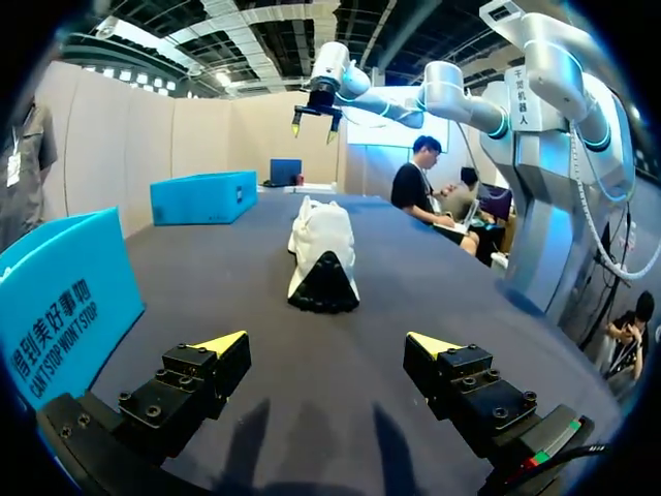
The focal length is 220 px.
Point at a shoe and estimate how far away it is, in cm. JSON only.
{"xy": [322, 286], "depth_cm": 24.8}
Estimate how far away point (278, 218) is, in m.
0.67
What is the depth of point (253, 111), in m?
2.27
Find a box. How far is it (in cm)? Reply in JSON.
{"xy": [202, 198], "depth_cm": 54.7}
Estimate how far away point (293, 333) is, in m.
0.22
